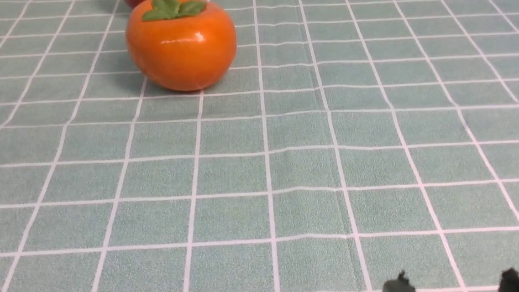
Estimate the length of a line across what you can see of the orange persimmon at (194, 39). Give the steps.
Physical span: about 8.4 cm
Edges: (125, 39), (236, 39)
Span in pixels = 236 - 125 = 111 px
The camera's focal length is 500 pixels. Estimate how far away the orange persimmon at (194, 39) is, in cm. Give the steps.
Distance from the camera = focal length * physical span / span in pixels = 500 * 8.4 / 111 = 37.8 cm
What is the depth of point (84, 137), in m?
0.38
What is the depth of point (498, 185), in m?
0.33
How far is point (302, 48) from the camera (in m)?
0.47
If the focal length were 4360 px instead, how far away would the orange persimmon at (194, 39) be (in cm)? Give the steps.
Distance from the camera = focal length * physical span / span in pixels = 4360 * 8.4 / 111 = 329.9 cm
